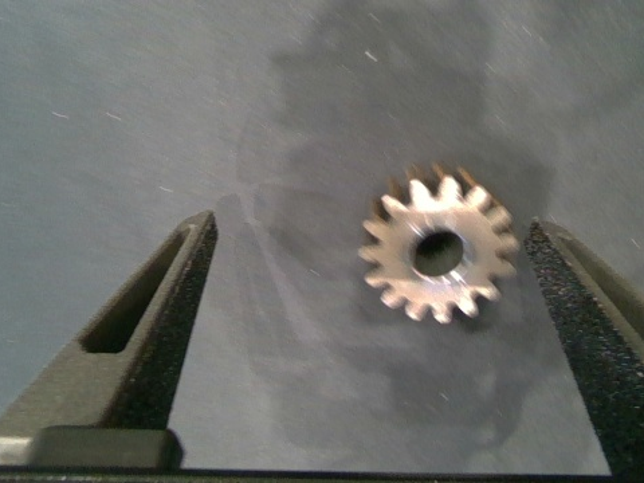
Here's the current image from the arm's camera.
Is the point at (220, 282) at less than 0.07 meters from the camera? No
When you look at this picture and think about how far things are from the camera, which would you say is nearer, the point at (498, 423) or the point at (621, 85)? The point at (621, 85) is closest.
depth of the smaller gear at (439, 244)
Roughly is fine. 0.12 meters, roughly.
please estimate depth for the point at (342, 55)
Roughly is fine. That's 0.13 meters.
The point at (156, 364) is how far from the camera? Roughly is fine. It's about 0.08 meters away.
